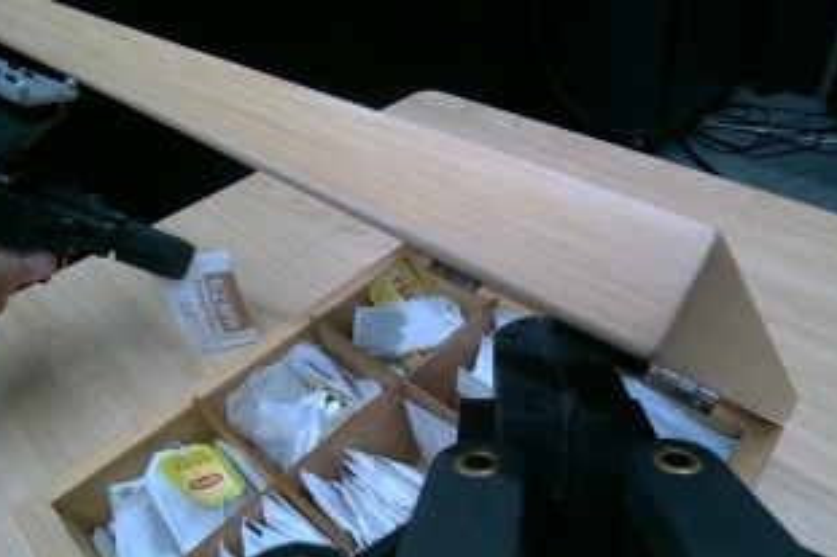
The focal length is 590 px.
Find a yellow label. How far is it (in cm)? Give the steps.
Location: (200, 472)
Endpoints: (185, 494), (223, 456)
Apparent size = √((223 − 185)² + (494 − 456)²) = 54 px
Physical size ≈ 2.3 cm
Depth = focal length × physical size / apparent size = 590 × 2.3 / 54 = 25.1 cm
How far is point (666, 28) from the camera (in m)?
1.643
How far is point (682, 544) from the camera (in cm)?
5.7
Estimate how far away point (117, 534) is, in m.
0.245
